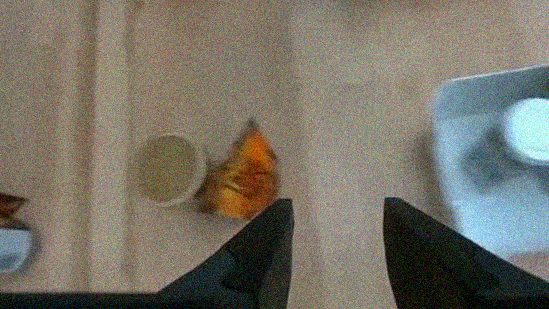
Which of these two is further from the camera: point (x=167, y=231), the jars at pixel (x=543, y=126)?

Point (x=167, y=231).

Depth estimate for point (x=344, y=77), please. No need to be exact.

16 inches.

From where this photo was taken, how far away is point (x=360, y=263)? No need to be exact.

14 inches.

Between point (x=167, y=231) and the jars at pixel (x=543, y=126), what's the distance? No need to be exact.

13 inches.

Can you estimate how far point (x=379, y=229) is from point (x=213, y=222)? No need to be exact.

6 inches.

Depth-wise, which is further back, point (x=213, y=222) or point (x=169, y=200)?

Point (x=213, y=222).

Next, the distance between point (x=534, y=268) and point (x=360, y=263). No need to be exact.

6 inches.

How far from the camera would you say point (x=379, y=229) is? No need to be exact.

14 inches.

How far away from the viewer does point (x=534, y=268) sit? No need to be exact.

12 inches.

